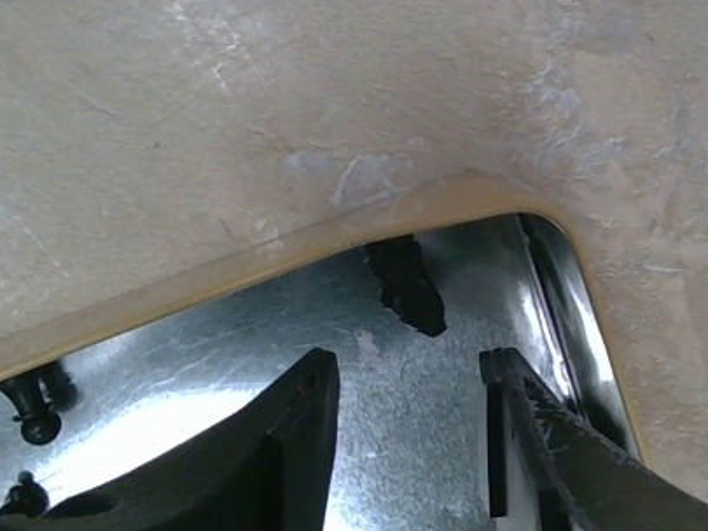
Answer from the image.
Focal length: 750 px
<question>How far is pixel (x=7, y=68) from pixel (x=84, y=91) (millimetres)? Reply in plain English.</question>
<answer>distance from pixel (x=7, y=68) to pixel (x=84, y=91) is roughly 16 millimeters</answer>
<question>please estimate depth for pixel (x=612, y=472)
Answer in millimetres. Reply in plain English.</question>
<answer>The image puts pixel (x=612, y=472) at a depth of 84 millimeters.</answer>
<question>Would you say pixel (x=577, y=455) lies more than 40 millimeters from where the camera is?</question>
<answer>Yep</answer>
